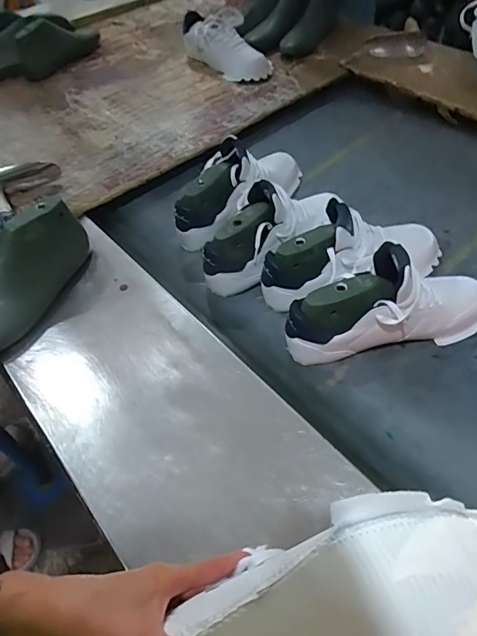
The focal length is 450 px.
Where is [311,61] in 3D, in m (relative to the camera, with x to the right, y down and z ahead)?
(0.174, -0.616, 1.073)

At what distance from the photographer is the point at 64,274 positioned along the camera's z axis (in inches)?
25.70

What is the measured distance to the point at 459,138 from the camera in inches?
35.80

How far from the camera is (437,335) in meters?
0.603

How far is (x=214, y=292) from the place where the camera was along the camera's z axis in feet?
2.323

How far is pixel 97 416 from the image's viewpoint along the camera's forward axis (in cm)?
54.9

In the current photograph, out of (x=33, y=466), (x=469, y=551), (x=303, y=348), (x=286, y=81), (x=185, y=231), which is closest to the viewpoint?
(x=469, y=551)

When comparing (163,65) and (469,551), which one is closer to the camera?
(469,551)

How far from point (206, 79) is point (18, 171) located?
19.93 inches

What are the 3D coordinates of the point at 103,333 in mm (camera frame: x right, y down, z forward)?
(-189, 22, 627)

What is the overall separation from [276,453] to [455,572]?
8.95 inches

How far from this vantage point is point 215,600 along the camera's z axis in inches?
11.82

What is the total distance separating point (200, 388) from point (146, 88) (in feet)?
2.624

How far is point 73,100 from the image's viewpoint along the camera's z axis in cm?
105.0

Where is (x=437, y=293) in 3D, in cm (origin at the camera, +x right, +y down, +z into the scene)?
(25.9, -3.2, 58.2)

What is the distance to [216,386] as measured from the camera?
21.68 inches

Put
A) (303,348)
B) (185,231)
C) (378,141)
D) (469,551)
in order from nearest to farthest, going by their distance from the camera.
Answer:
(469,551) < (303,348) < (185,231) < (378,141)

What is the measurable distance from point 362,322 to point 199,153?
518 mm

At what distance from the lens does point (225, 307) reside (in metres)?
0.691

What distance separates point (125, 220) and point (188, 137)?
0.777 ft

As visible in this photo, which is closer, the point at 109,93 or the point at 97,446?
the point at 97,446

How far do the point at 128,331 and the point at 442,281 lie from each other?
0.438 m

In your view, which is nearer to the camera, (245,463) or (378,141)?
(245,463)
